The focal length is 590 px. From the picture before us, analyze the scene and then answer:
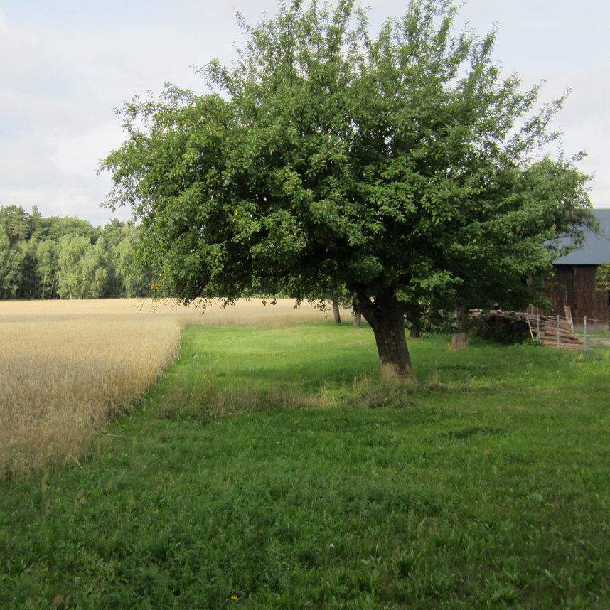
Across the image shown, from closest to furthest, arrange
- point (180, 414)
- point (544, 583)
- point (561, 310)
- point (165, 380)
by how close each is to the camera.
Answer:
point (544, 583) → point (180, 414) → point (165, 380) → point (561, 310)

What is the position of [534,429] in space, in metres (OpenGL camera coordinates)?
(4.02, -2.17, -10.33)

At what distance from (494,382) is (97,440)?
36.8 ft

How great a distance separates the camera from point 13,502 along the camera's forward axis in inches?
253

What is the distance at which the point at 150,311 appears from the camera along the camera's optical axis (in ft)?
229

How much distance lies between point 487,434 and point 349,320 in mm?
46197

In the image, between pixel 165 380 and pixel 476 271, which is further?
pixel 165 380

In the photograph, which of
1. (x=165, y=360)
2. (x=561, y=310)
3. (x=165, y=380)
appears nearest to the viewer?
(x=165, y=380)

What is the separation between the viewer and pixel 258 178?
12.5 m

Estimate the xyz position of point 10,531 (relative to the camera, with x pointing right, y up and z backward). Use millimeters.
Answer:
(-2797, -2148, -5593)

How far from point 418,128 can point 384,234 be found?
2590 millimetres

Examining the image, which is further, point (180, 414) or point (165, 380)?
point (165, 380)

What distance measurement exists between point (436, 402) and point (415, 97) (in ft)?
23.3

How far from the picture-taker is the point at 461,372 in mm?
18746

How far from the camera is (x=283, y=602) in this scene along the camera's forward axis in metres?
4.45

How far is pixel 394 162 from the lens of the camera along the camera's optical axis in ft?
42.9

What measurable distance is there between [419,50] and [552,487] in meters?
12.7

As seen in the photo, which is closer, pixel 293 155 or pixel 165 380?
pixel 293 155

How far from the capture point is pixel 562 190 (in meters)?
21.5

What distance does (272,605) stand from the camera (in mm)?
4421

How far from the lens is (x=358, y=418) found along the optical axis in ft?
38.2

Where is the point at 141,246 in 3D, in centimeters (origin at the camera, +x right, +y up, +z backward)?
(-385, 139, -1382)

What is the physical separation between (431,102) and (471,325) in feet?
30.0
